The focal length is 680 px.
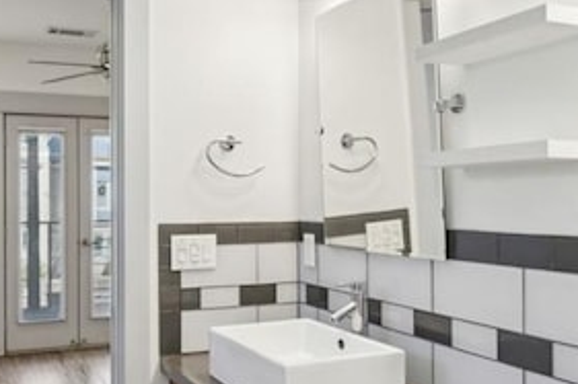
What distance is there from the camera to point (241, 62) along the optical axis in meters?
2.47

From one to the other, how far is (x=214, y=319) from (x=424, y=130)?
993mm

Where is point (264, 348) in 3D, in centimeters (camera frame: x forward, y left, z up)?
(220, 8, -52)

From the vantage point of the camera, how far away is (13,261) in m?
5.51

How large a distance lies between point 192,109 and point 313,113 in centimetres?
44

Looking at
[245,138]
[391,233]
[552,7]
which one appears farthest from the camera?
[245,138]

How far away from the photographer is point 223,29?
8.01 feet

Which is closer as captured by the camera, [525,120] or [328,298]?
[525,120]

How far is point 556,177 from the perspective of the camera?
150 centimetres

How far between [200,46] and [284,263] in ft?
2.75

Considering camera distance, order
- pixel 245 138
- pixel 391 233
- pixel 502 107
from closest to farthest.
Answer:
pixel 502 107
pixel 391 233
pixel 245 138

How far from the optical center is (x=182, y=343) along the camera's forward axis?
2.30 meters

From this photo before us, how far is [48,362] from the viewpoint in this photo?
5305 millimetres

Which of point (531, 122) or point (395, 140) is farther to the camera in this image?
point (395, 140)

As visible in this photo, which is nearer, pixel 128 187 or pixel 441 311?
pixel 441 311

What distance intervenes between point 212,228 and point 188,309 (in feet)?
0.96

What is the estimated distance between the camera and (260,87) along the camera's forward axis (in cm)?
250

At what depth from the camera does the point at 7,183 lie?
5.55m

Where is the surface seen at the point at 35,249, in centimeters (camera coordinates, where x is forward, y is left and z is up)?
(567, 215, -49)

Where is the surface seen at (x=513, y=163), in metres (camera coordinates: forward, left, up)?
(1.57, -0.51, 0.06)

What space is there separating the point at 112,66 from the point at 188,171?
0.44m

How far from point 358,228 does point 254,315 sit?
547mm

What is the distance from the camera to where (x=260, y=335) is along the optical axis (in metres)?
2.21
